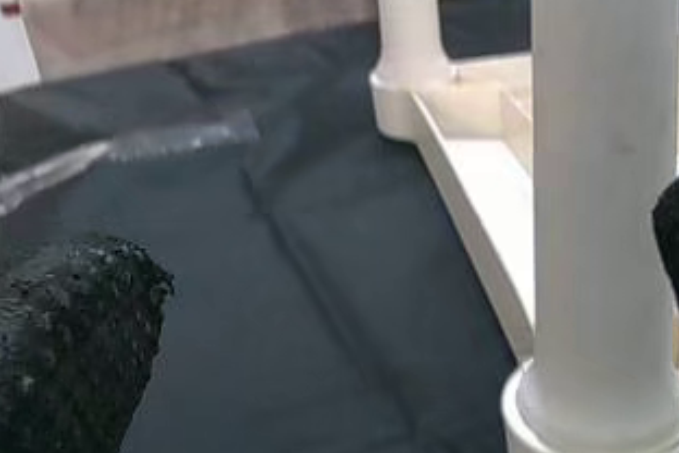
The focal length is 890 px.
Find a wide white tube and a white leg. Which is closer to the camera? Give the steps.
Wide white tube: at (603, 395), depth ≈ 23.1 cm
White leg: at (414, 62), depth ≈ 52.6 cm
Compare the depths: 23.1 < 52.6
Closer to the camera: wide white tube
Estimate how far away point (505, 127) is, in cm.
50.1
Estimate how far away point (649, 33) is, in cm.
19.5
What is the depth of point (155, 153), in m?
0.558
